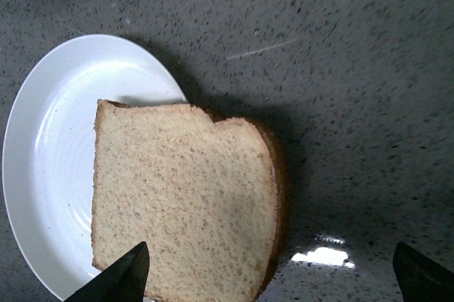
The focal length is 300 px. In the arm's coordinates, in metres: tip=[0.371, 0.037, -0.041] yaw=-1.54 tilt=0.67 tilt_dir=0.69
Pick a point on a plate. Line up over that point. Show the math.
Plate: pixel (49, 142)
Spot straight below the gripper: (290, 235)
Error right in the picture ~ -0.203 m
Error up in the picture ~ 0.050 m
Picture right, in the arm's axes = (cos(yaw), sin(yaw)) = (cos(-1.54), sin(-1.54)) = (0.031, -1.000)
Picture up, in the arm's axes = (-sin(yaw), cos(yaw)) = (1.000, 0.031)
Move = error right * picture right + error up * picture up = -0.203 * (0.031, -1.000) + 0.050 * (1.000, 0.031) = (0.044, 0.205) m
Goal = tip + move = (0.371, 0.037) + (0.044, 0.205) = (0.415, 0.242) m
Length of the move = sqrt(0.044**2 + 0.205**2) = 0.210 m
Lined up before the move (within 0.02 m)? 0.210 >= 0.02, so no
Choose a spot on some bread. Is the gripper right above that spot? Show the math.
Bread: pixel (190, 183)
Spot straight below the gripper: (290, 235)
Error right in the picture ~ -0.049 m
Error up in the picture ~ 0.022 m
Picture right, in the arm's axes = (cos(yaw), sin(yaw)) = (cos(-1.54), sin(-1.54)) = (0.031, -1.000)
Picture up, in the arm's axes = (-sin(yaw), cos(yaw)) = (1.000, 0.031)
Move = error right * picture right + error up * picture up = -0.049 * (0.031, -1.000) + 0.022 * (1.000, 0.031) = (0.020, 0.050) m
Goal = tip + move = (0.371, 0.037) + (0.020, 0.050) = (0.391, 0.087) m
Length of the move = sqrt(0.020**2 + 0.050**2) = 0.054 m
Lined up (within 0.02 m)? 0.054 >= 0.02, so no
